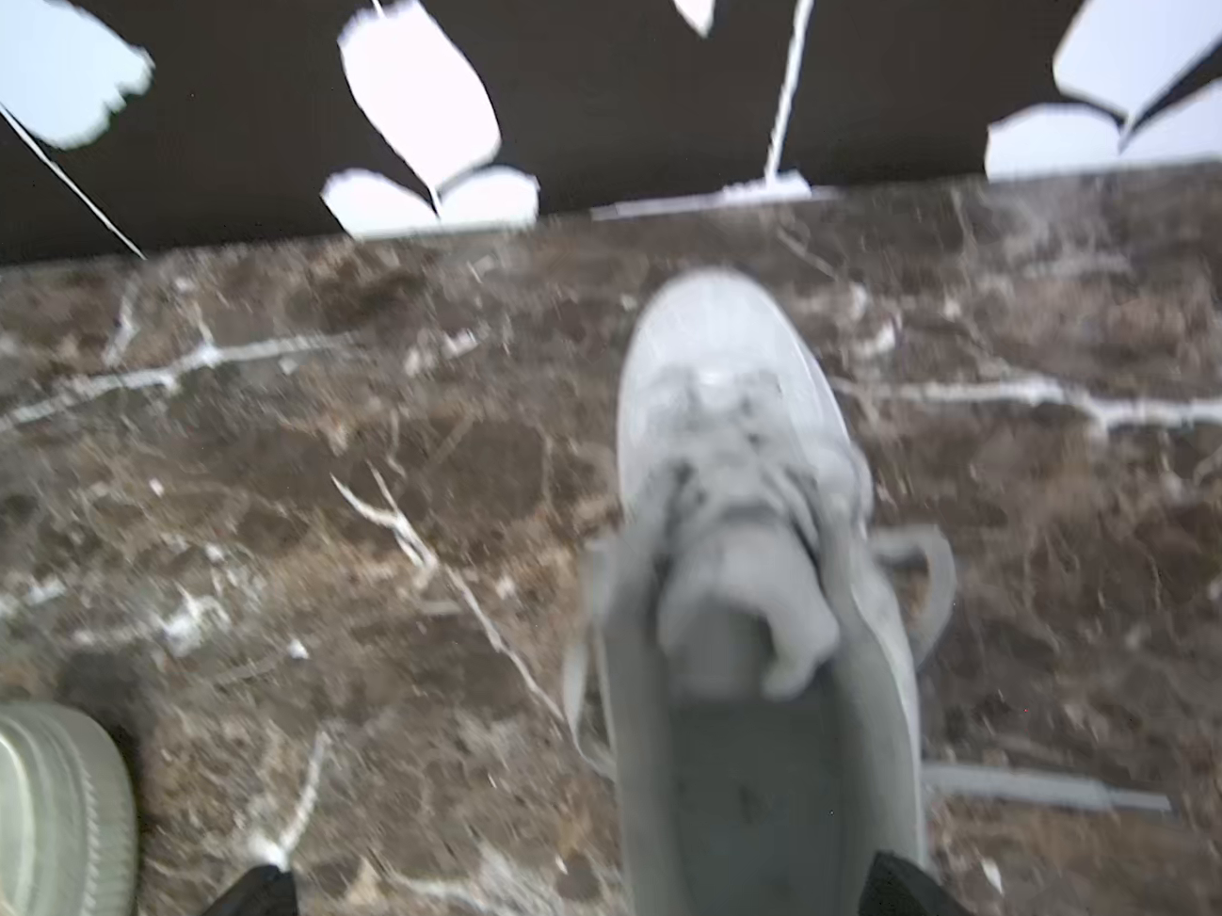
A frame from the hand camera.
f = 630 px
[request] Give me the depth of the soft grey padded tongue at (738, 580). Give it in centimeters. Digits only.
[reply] 14.7
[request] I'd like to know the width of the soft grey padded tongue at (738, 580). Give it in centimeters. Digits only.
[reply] 4.1
